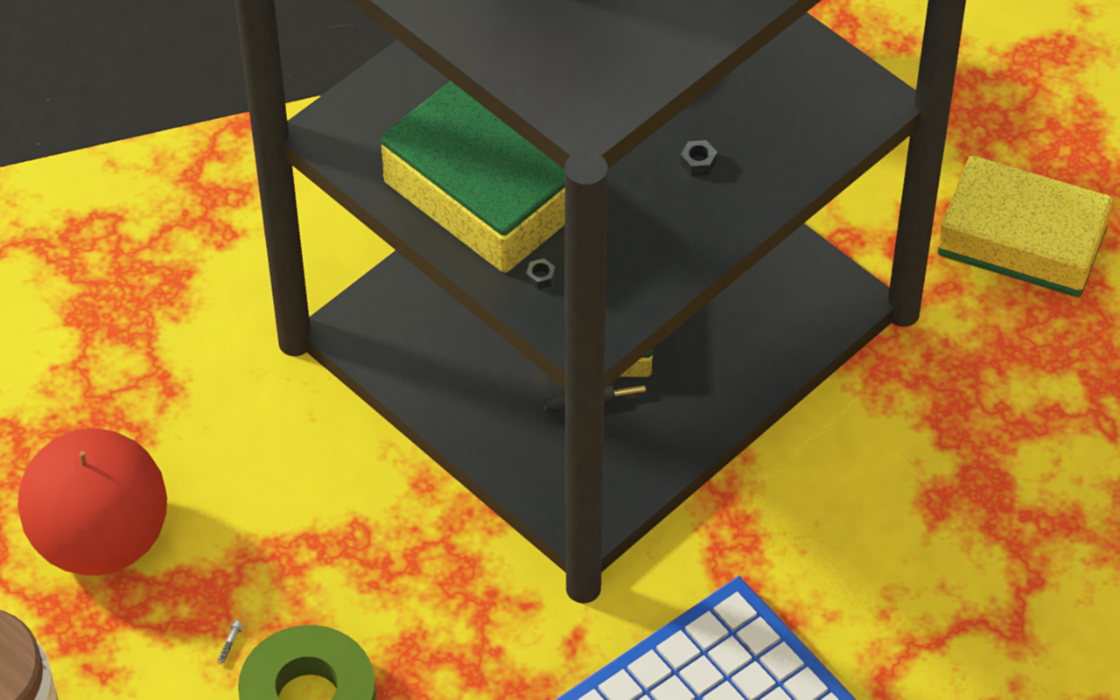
Guess how far the nut at (x=541, y=267) is from the lens. [feet] No need to be exact. Write numbers in words. -> five feet
How far apart, point to point, are the bolt at (x=230, y=640) and the nut at (x=541, y=267) (feet)? No need to be exact. Write numbers in words. -> one foot
Checking: how far is the sponge at (x=1025, y=226) from my camera right now (feet)? No need to be exact. Write numbers in words. -> six feet
